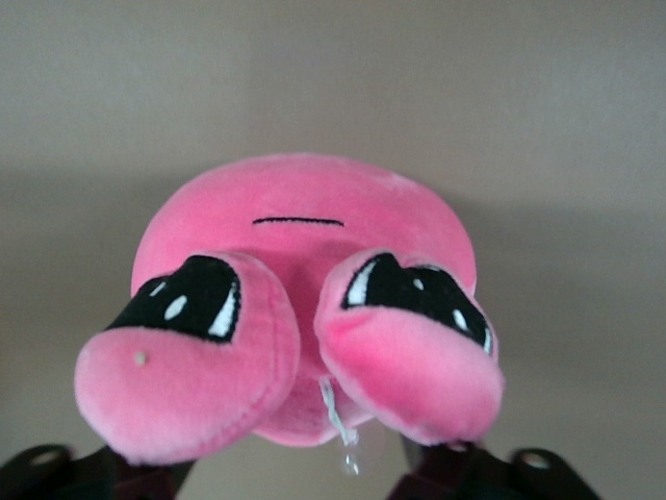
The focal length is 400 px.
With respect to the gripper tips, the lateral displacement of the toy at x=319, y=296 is 5mm right.
